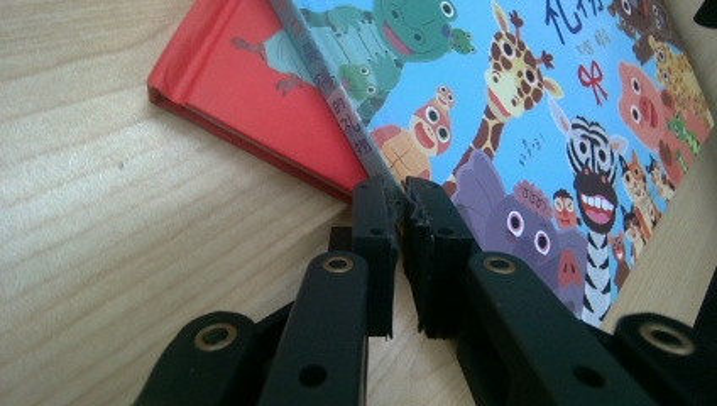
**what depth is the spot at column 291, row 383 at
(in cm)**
4.7

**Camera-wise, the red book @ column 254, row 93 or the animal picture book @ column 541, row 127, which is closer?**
red book

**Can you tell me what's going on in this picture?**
A black gripper is positioned at the edge of a colourful children's book with cartoon animals on its cover, with something red and book-like under it on a pale wooden surface.

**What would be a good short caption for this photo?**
A black gripper reaches for a cartoon animal book on a wooden surface.

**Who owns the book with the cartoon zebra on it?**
I can't tell from the photo.

